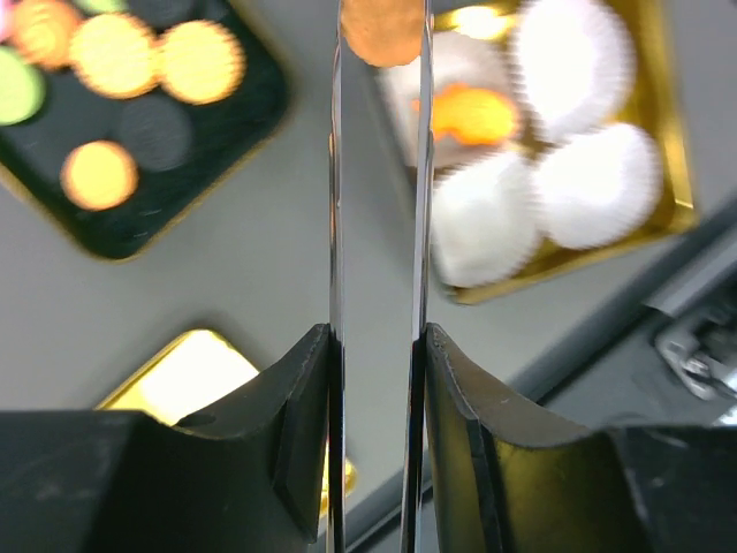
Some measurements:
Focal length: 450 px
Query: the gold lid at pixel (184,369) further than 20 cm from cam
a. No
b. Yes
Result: b. Yes
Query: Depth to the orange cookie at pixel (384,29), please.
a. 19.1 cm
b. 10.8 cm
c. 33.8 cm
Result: a. 19.1 cm
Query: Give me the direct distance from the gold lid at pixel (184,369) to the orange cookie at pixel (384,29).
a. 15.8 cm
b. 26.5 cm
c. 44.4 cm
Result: b. 26.5 cm
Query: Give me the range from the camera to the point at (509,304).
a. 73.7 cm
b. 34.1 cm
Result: b. 34.1 cm
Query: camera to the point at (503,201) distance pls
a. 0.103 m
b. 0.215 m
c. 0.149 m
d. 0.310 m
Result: d. 0.310 m
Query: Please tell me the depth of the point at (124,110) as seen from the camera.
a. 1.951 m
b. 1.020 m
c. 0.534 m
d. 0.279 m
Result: d. 0.279 m
